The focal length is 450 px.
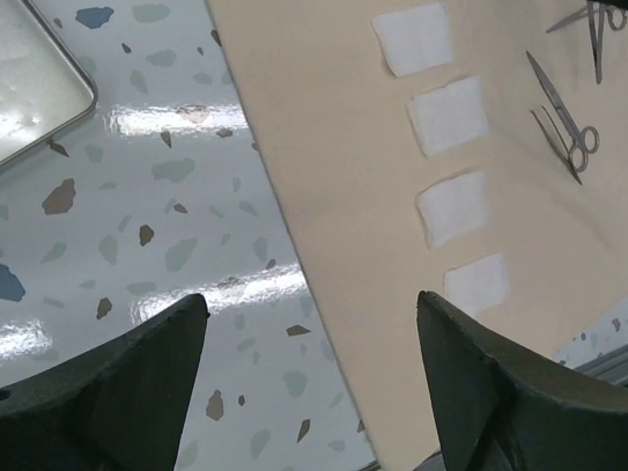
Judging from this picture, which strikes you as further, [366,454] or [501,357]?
[366,454]

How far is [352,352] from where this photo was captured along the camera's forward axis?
0.346 metres

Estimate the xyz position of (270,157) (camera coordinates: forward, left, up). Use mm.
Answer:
(302, 29, 52)

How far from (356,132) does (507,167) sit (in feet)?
0.521

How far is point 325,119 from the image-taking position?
1.036ft

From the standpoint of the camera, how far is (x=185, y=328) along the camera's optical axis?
5.05 inches

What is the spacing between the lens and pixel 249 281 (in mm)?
307

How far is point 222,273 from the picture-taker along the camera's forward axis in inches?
11.76

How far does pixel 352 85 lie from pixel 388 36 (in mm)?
49

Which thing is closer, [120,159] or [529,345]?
[120,159]

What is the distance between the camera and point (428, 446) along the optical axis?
38.7 centimetres

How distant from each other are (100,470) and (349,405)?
0.293 meters

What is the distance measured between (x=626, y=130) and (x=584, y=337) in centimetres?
23.1

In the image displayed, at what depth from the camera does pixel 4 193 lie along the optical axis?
24.4 cm

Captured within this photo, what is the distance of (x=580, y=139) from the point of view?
0.436 metres

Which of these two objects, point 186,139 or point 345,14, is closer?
point 186,139

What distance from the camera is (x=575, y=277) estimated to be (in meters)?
0.454

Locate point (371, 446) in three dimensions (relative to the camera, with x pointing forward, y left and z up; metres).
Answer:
(0.365, -0.047, -0.169)

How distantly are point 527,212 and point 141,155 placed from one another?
33.6 centimetres

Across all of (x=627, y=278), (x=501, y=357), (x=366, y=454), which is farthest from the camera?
(x=627, y=278)

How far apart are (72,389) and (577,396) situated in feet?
0.265

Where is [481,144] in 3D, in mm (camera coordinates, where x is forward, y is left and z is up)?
(379, -145, 79)

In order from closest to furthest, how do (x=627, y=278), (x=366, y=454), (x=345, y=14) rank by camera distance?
1. (x=345, y=14)
2. (x=366, y=454)
3. (x=627, y=278)
